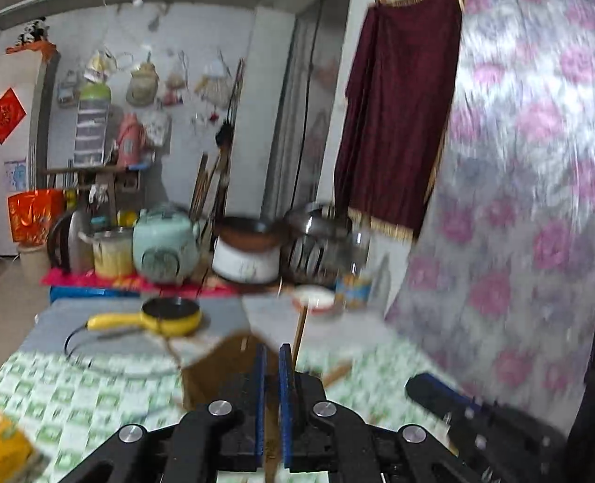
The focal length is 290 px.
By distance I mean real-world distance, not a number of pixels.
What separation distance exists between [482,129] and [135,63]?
235.5 centimetres

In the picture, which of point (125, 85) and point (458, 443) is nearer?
point (458, 443)

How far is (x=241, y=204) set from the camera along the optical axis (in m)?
2.291

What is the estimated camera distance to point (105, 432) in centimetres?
27.8

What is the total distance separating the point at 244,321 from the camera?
71.7cm

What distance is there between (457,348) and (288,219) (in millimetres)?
682

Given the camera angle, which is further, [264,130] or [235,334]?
[264,130]

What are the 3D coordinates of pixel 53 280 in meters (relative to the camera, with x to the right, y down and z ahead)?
(-0.805, 0.097, 0.692)

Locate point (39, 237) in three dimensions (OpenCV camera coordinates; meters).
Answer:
(-1.607, -0.099, 1.277)

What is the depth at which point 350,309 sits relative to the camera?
0.862 meters

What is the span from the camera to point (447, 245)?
2.199 ft

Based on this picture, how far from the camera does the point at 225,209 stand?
2259mm

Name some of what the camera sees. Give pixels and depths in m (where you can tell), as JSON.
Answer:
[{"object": "thin brown wooden chopstick", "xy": [269, 481]}, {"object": "yellow handle", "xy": [117, 321], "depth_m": 0.533}]

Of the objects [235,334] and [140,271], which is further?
[140,271]

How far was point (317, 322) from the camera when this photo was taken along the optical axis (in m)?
0.763

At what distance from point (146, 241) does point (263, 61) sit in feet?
6.079

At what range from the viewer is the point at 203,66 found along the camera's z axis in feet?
6.292

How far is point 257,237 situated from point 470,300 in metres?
0.606
